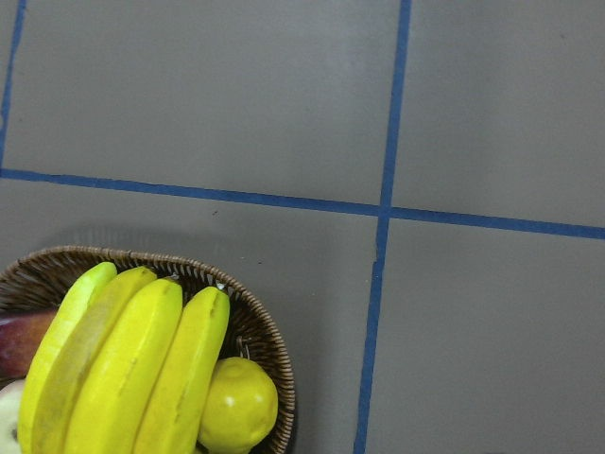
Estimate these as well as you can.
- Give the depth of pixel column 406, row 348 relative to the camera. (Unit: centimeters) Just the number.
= 39
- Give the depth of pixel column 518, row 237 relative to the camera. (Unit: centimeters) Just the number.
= 38
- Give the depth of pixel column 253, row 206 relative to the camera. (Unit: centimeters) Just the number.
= 41
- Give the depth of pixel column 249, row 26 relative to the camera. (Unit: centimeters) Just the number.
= 43
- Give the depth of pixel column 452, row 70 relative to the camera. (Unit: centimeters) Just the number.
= 40
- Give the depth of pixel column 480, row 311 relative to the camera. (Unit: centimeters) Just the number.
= 38
